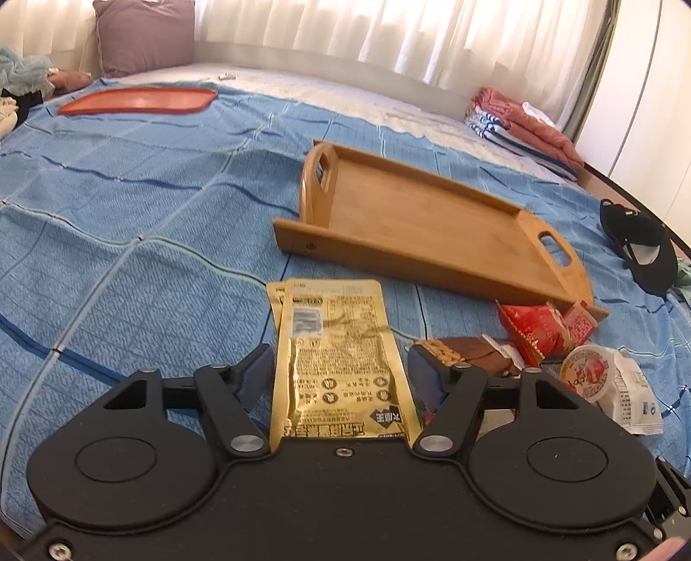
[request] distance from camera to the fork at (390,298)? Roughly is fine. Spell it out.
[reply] not in frame
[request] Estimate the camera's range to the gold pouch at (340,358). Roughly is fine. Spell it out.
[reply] sixteen centimetres
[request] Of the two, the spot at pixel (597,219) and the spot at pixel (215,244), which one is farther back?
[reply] the spot at pixel (597,219)
